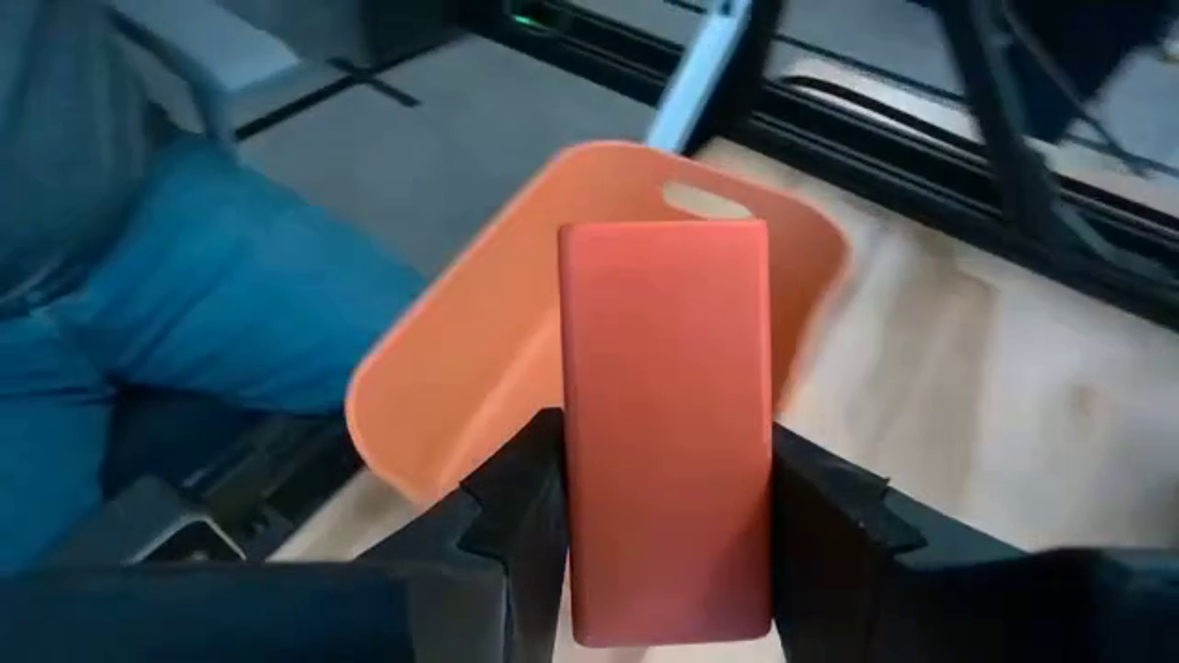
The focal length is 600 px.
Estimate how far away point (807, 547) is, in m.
0.07
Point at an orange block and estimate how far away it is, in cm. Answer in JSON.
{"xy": [665, 282], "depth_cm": 8.2}
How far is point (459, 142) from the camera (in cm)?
149.2
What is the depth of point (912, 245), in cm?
38.8
